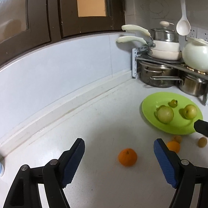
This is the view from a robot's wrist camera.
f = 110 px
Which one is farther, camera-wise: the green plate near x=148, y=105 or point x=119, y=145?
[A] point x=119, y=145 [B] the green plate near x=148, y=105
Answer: [B] the green plate near x=148, y=105
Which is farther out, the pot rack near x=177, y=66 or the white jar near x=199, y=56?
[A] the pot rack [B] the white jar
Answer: [A] the pot rack
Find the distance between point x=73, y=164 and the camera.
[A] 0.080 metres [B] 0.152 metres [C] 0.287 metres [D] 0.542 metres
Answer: [A] 0.080 metres
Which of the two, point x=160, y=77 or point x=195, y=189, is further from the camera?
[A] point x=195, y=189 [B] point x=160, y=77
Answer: [B] point x=160, y=77
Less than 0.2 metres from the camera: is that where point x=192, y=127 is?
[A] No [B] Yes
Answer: [A] No
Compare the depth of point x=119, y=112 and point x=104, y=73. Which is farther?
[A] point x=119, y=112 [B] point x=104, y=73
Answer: [B] point x=104, y=73
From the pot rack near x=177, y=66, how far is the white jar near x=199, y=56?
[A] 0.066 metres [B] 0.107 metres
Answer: [B] 0.107 metres
